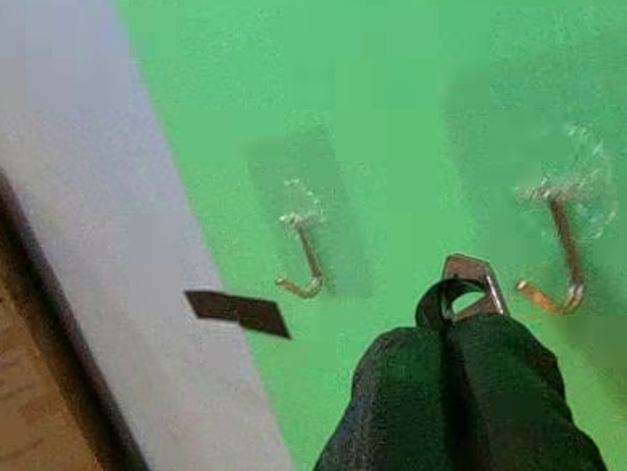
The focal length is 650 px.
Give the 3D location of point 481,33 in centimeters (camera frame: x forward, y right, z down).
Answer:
(12.7, 3.3, -3.9)

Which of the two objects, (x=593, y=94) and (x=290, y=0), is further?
(x=290, y=0)

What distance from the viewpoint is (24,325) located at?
632mm

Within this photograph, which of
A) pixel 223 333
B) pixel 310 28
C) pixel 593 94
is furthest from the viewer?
pixel 223 333

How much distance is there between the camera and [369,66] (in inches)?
6.17

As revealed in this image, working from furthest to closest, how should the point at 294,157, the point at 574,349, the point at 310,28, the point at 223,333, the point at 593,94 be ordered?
the point at 223,333
the point at 294,157
the point at 310,28
the point at 574,349
the point at 593,94

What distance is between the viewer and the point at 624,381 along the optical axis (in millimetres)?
126

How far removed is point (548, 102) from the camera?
0.119 metres

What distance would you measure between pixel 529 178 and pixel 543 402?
6.8cm

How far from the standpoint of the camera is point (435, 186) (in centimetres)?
15.2

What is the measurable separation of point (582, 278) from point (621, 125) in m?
0.033

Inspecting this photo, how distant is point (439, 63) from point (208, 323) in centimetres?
22.8

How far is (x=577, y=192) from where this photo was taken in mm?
120

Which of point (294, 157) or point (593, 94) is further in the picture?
point (294, 157)

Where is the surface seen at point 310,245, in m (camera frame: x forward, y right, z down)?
(0.211, -0.001, 0.004)

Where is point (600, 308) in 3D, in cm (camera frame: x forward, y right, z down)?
(12.5, 5.7, 1.5)

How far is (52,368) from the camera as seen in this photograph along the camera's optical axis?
0.649 metres

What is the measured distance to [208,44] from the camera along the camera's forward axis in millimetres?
218

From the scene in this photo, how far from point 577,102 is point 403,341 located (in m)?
0.059

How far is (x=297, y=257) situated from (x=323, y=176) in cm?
4.0

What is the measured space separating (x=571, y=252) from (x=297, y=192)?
0.101 metres

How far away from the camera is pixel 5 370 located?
0.633 metres

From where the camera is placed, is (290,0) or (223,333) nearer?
(290,0)
